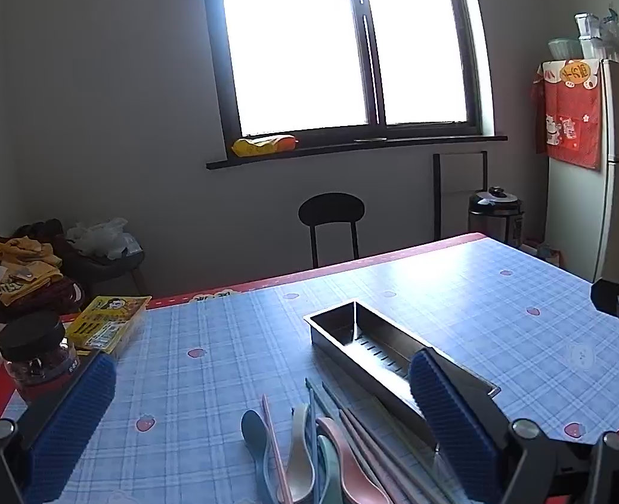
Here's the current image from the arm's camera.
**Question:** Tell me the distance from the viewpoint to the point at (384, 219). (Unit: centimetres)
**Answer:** 165.8 centimeters

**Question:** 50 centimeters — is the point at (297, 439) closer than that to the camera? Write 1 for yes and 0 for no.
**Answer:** 1

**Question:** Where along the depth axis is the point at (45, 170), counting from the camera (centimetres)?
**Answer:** 112.1 centimeters

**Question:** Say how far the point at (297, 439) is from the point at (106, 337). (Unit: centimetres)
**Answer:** 34.2 centimeters

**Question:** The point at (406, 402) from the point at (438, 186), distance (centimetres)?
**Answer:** 151.8 centimeters

